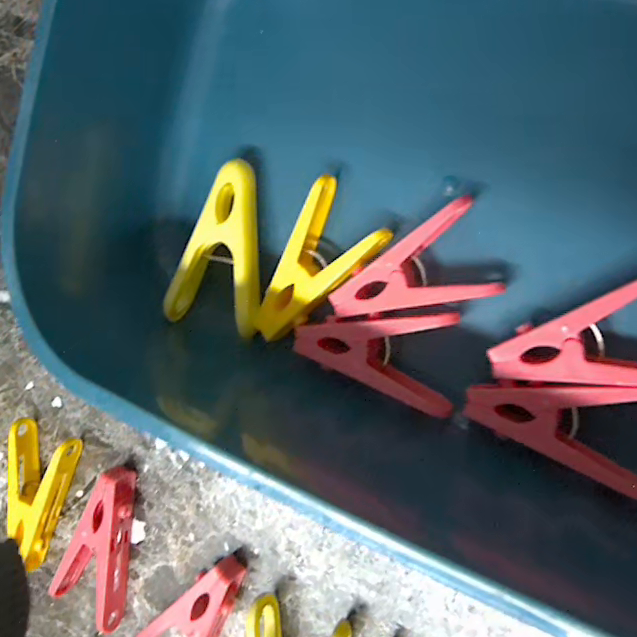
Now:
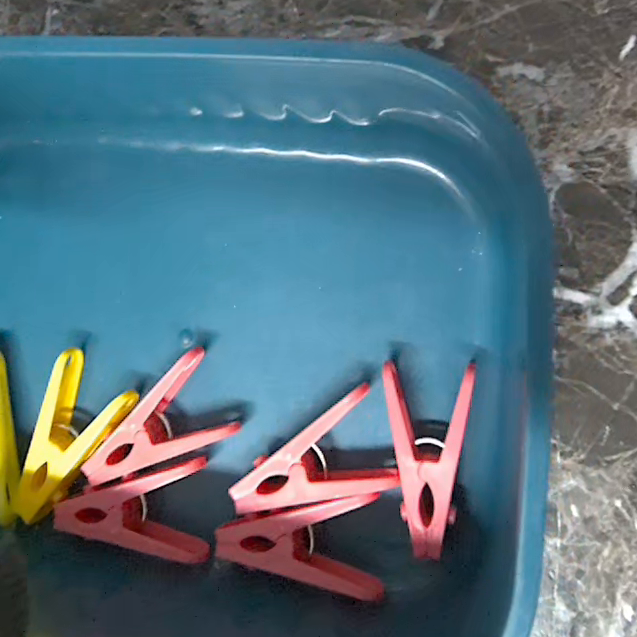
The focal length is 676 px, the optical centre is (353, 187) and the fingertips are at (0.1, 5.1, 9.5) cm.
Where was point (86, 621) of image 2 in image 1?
[319, 444]
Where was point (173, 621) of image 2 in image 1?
[410, 465]
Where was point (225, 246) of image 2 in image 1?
[507, 92]
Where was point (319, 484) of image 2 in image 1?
[595, 366]
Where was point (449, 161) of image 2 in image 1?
out of view
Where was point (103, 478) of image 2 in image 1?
[349, 311]
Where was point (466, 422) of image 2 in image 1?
out of view
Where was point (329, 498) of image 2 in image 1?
[606, 383]
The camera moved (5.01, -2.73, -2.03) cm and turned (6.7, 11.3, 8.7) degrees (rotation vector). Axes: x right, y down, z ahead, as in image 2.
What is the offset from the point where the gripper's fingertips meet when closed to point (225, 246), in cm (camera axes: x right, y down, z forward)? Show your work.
In image 1: (507, 92)
Lens distortion: small
With the camera's turn undone = (507, 92) rotated by (-6.7, -11.3, -8.7) degrees = (361, 161)
Parallax in x = 361 - 225 = 136 px
Pixels from centre = 361 - 353 = 8 px
Depth = (focal length × move right - pixels from centre × move ahead) / parallax = (676 × 5.01 - 8 × (-2.03)) / 136 = (3386.76 - (-16.24)) / 136 = 3403 / 136 = 25.0 cm
Right of the camera = (x - centre x) × depth / focal length = (225 - 353) × 25.0 / 676 = -4.7 cm
Down from the camera = (y - centre y) × depth / focal length = (246 - 187) × 25.0 / 676 = 2.2 cm
From the fingertips = (right, down, depth) - fingertips = (-4.7, 2.2, 25.0) - (0.1, 5.1, 9.5) = (-4.8, -2.9, 15.5) cm
Between the fingers? no
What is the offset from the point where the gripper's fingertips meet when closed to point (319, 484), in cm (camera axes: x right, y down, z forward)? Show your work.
In image 1: (595, 366)
Lens distortion: small
With the camera's turn undone = (595, 366) rotated by (-6.7, -11.3, -8.7) degrees = (488, 413)
Parallax in x = 488 - 319 = 169 px
Pixels from centre = 488 - 353 = 135 px
Depth = (focal length × move right - pixels from centre × move ahead) / parallax = (676 × 5.01 - 135 × (-2.03)) / 169 = (3386.76 - (-274.05)) / 169 = 3660.81 / 169 = 21.7 cm
Right of the camera ≈ -1.1 cm
Down from the camera ≈ 8.9 cm
From the fingertips = (right, down, depth) - fingertips = (-1.1, 8.9, 21.7) - (0.1, 5.1, 9.5) = (-1.2, 3.8, 12.2) cm
Between the fingers? no
